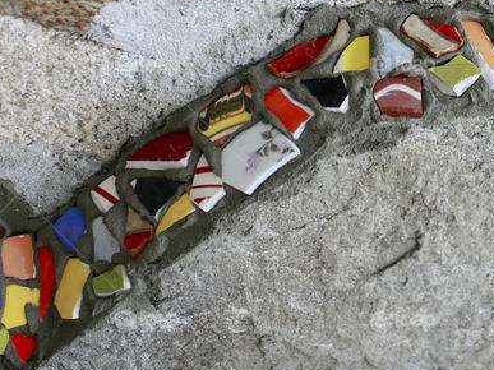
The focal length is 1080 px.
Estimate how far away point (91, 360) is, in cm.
69.1
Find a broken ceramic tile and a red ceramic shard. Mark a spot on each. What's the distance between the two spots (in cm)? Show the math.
Broken ceramic tile: pixel (310, 52), depth ≈ 67.4 cm
Red ceramic shard: pixel (45, 280), depth ≈ 70.9 cm
Difference across the image ≈ 23.1 cm
Depth difference = 70.9 − 67.4 = 3.5 cm
Distance = √(difference across the image² + depth difference²) = √(23.1² + 3.5²) = 23.4 cm
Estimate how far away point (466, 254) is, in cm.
70.9
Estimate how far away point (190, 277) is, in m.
0.670
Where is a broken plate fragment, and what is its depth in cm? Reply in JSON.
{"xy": [255, 157], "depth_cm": 66.0}
